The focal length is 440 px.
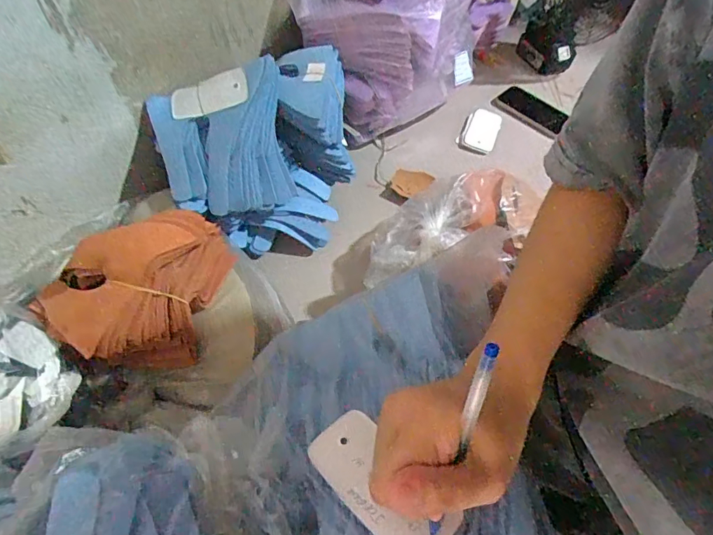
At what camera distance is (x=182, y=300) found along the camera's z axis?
0.454 meters

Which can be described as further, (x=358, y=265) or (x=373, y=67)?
(x=373, y=67)

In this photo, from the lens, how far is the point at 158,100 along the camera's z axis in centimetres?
55.4

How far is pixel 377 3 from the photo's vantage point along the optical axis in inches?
27.41

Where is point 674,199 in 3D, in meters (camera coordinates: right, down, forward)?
(0.192, -0.041, 0.267)

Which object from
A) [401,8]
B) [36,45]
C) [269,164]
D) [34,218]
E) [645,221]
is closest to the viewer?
[645,221]

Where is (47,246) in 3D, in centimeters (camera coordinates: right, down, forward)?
(-35.8, -2.5, 51.3)

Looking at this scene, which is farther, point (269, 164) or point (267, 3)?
point (267, 3)

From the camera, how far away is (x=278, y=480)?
298 mm

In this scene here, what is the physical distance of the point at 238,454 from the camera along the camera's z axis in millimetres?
307

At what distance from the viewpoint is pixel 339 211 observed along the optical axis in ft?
2.219

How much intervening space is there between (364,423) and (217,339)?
0.221 meters

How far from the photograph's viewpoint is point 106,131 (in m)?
0.523

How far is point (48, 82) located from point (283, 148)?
27.2cm

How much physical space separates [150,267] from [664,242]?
1.356ft

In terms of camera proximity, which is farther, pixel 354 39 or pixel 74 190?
pixel 354 39

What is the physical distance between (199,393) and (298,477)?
0.201 metres

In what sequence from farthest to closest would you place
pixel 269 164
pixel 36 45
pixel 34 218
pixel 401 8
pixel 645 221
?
pixel 401 8 → pixel 269 164 → pixel 34 218 → pixel 36 45 → pixel 645 221

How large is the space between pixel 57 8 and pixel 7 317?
0.295m

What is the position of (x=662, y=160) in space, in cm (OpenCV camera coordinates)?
(19.3, -6.8, 27.8)

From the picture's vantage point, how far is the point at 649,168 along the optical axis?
0.293 metres

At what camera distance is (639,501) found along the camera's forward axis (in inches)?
9.90

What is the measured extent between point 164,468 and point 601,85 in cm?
39.7
